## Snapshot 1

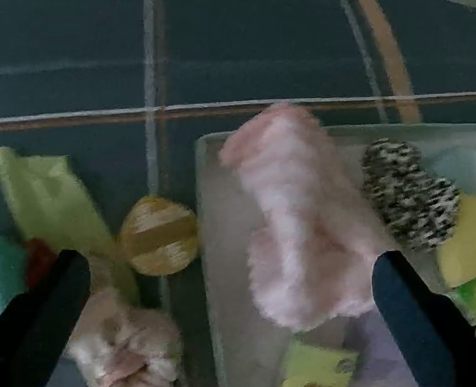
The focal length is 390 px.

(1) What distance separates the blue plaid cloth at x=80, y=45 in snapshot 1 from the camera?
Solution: The blue plaid cloth at x=80, y=45 in snapshot 1 sits 28.5 centimetres from the camera.
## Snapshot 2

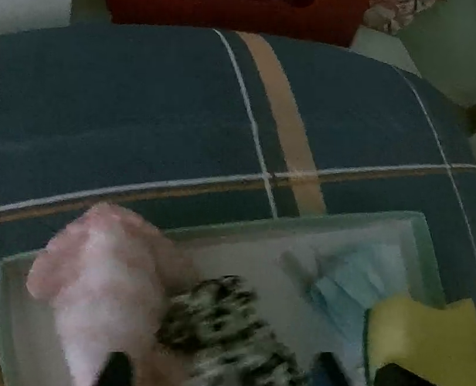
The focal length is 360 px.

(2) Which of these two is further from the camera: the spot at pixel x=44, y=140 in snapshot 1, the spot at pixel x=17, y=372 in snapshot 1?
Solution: Of the spot at pixel x=44, y=140 in snapshot 1 and the spot at pixel x=17, y=372 in snapshot 1, the one sitting further away is the spot at pixel x=44, y=140 in snapshot 1.
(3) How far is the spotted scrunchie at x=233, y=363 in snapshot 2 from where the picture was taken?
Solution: The depth of the spotted scrunchie at x=233, y=363 in snapshot 2 is 13.0 centimetres.
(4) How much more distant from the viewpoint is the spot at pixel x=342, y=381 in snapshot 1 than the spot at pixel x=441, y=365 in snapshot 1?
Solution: The range offset of the spot at pixel x=342, y=381 in snapshot 1 beyond the spot at pixel x=441, y=365 in snapshot 1 is 16.0 centimetres.
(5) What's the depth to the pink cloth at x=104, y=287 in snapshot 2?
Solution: The depth at the pink cloth at x=104, y=287 in snapshot 2 is 13.0 centimetres.
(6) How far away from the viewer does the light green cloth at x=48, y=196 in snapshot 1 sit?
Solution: The distance from the camera to the light green cloth at x=48, y=196 in snapshot 1 is 24.1 centimetres.
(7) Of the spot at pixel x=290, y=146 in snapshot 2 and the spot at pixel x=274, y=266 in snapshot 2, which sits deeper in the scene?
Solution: Of the spot at pixel x=290, y=146 in snapshot 2 and the spot at pixel x=274, y=266 in snapshot 2, the one farther from the camera is the spot at pixel x=290, y=146 in snapshot 2.
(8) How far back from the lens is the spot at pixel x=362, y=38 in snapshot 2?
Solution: From the lens, the spot at pixel x=362, y=38 in snapshot 2 is about 54.6 centimetres away.
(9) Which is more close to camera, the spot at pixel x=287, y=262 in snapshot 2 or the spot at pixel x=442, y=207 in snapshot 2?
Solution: For the spot at pixel x=287, y=262 in snapshot 2 versus the spot at pixel x=442, y=207 in snapshot 2, closer to the camera is the spot at pixel x=287, y=262 in snapshot 2.
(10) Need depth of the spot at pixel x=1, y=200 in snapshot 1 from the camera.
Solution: Measured from the camera, the spot at pixel x=1, y=200 in snapshot 1 is 23.9 centimetres away.
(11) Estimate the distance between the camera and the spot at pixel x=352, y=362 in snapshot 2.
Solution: Along the camera's viewing axis, the spot at pixel x=352, y=362 in snapshot 2 is 22.5 centimetres out.
